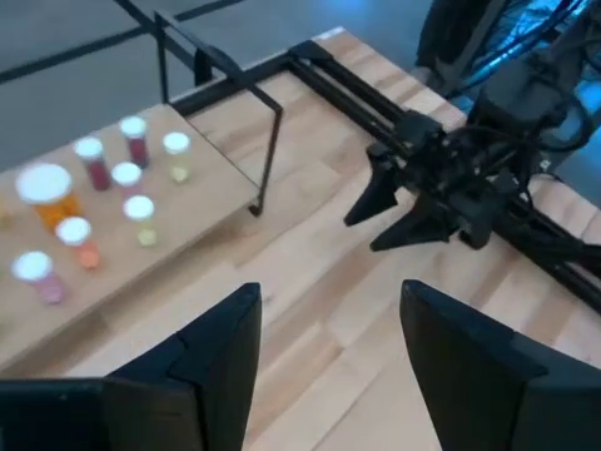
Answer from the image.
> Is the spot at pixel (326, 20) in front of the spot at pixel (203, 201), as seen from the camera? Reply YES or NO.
NO.
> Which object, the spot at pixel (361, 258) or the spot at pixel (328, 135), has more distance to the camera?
The spot at pixel (328, 135).
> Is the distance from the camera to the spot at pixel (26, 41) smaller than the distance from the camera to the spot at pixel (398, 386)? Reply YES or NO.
NO.
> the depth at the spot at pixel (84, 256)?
399 millimeters.
